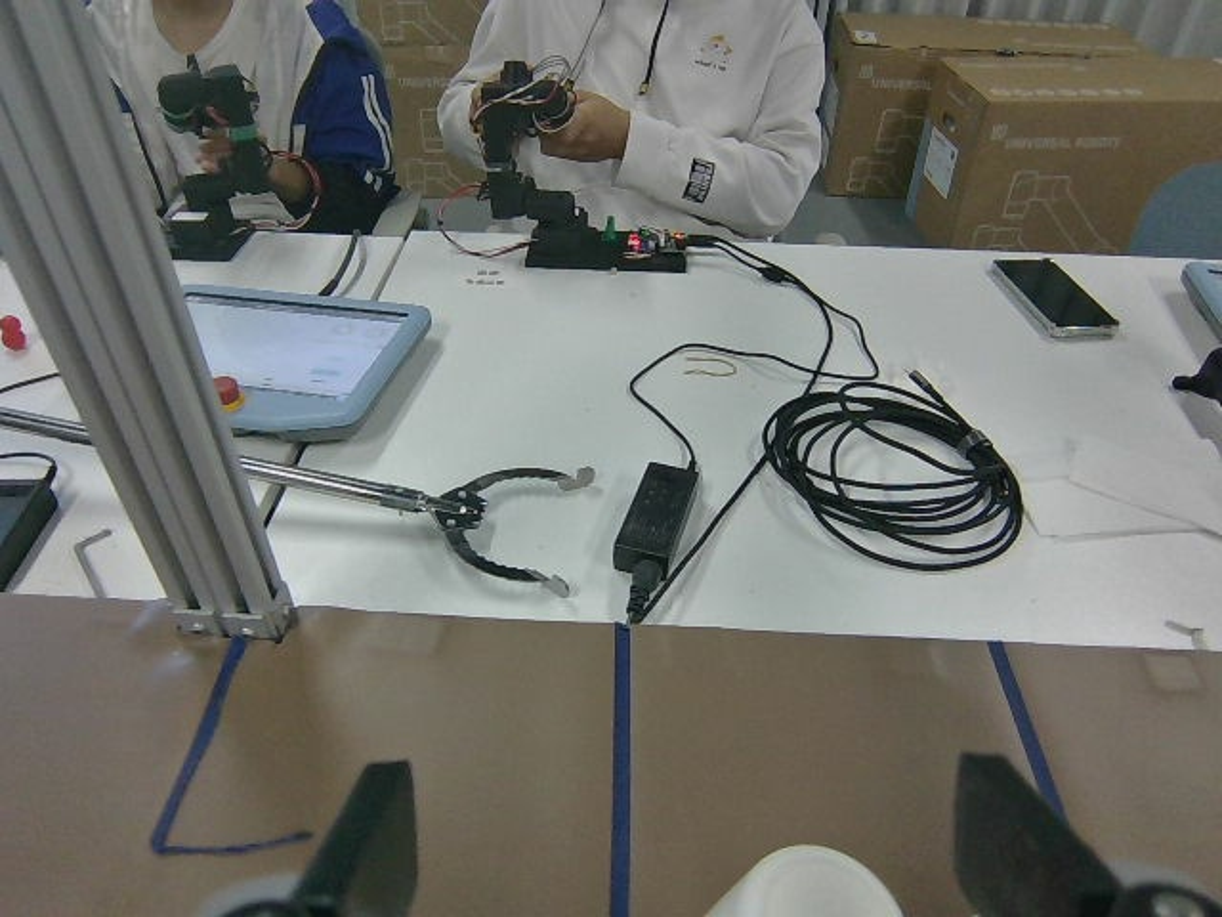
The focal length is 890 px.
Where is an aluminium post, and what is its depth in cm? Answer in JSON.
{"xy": [136, 381], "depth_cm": 42.7}
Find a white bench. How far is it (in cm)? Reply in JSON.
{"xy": [804, 381], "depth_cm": 91.0}
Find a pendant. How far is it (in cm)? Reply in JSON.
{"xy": [287, 354], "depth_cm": 88.1}
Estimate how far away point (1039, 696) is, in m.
0.535
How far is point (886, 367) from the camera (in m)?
0.928
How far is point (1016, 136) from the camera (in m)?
2.362
